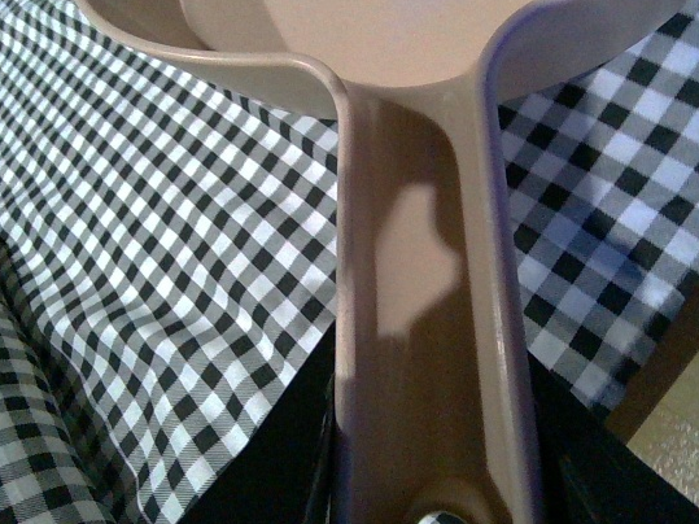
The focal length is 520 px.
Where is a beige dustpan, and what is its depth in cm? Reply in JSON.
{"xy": [390, 20], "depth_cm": 18.6}
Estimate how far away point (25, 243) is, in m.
0.384
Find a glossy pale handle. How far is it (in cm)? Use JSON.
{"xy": [437, 435], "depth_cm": 8.6}
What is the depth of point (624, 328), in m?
0.199
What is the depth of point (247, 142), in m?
0.311
